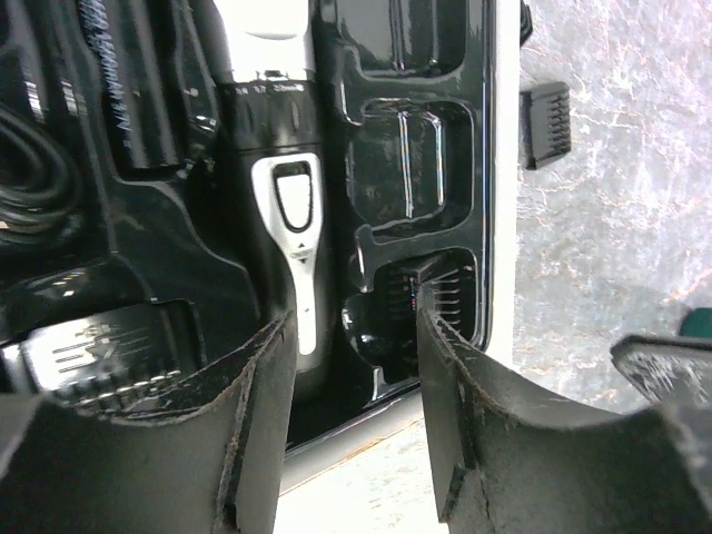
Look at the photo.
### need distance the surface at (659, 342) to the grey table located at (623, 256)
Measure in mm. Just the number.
236

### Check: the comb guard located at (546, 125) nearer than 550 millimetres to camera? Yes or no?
yes

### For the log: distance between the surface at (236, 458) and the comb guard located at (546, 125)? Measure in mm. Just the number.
275

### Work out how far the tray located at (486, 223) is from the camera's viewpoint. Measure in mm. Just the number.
193

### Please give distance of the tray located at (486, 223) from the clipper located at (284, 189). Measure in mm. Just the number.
95

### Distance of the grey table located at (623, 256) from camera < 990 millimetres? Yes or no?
yes

